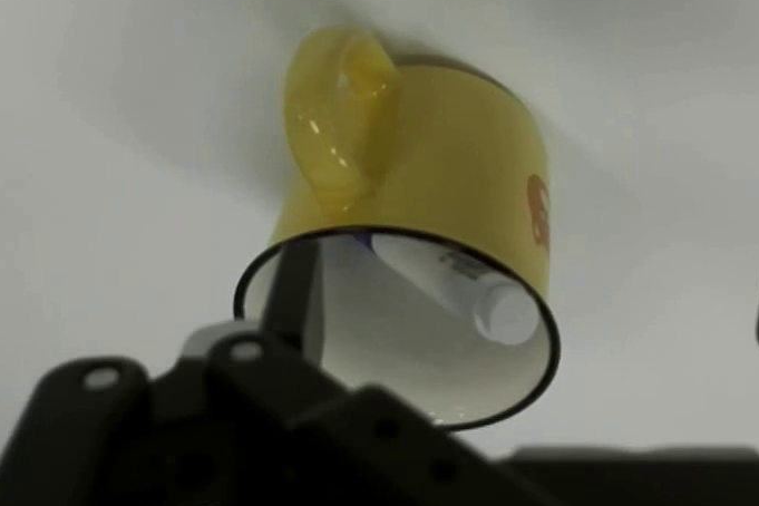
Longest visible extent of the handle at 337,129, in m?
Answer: ~0.051 m
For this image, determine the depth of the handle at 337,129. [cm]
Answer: ~21.7 cm
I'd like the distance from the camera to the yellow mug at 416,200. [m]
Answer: ~0.216 m
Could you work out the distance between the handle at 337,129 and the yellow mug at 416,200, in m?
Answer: ~0.028 m
